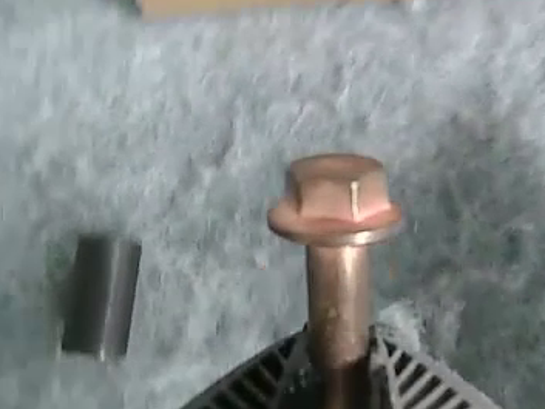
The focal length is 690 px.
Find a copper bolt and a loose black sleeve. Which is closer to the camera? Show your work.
Copper bolt: at (337, 263), depth ≈ 11.4 cm
Loose black sleeve: at (104, 297), depth ≈ 22.0 cm
Comparison: 11.4 < 22.0
Answer: copper bolt
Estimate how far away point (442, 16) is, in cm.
25.1
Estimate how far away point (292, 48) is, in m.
0.245
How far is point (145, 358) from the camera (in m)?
0.219
